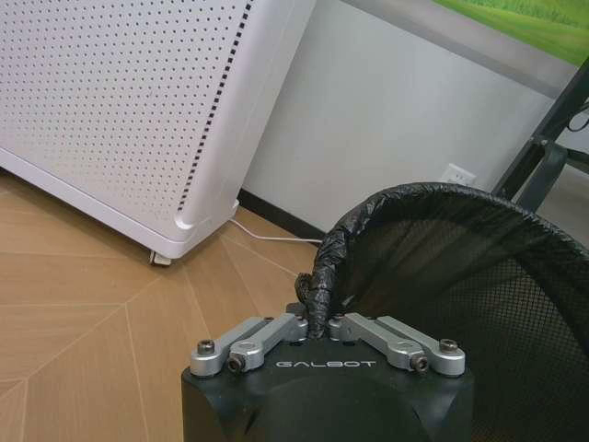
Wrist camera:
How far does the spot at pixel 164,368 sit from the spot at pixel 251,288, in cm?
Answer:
31.4 cm
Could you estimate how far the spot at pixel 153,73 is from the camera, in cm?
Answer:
62.3 cm
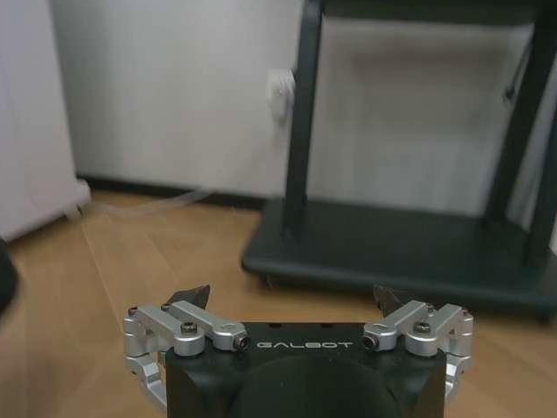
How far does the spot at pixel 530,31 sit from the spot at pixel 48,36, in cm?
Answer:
114.2 cm
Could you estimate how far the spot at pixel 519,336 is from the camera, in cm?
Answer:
64.8 cm
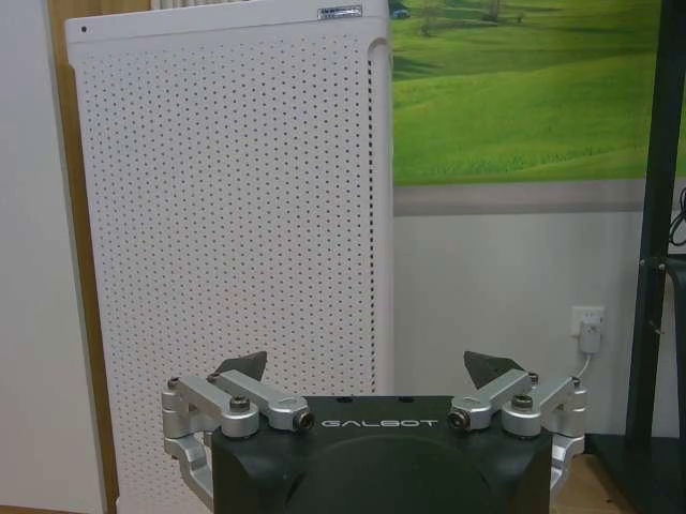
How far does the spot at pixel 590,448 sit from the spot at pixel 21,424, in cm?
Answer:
138.4 cm
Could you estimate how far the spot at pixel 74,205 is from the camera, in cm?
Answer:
80.3 cm
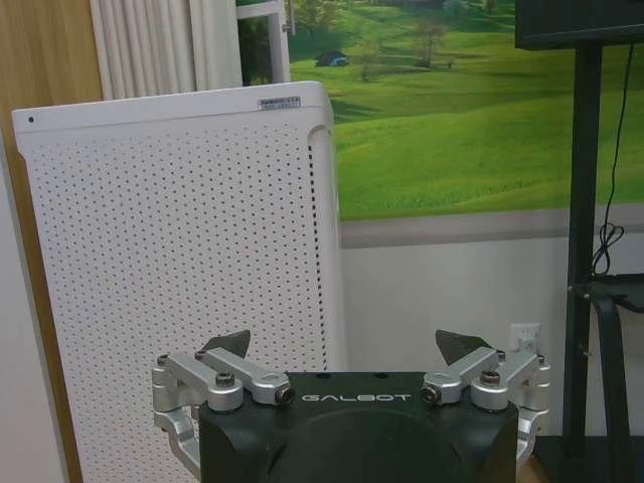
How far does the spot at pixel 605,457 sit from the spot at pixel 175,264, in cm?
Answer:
122.4 cm
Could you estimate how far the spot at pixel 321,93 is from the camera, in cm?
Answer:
63.9 cm
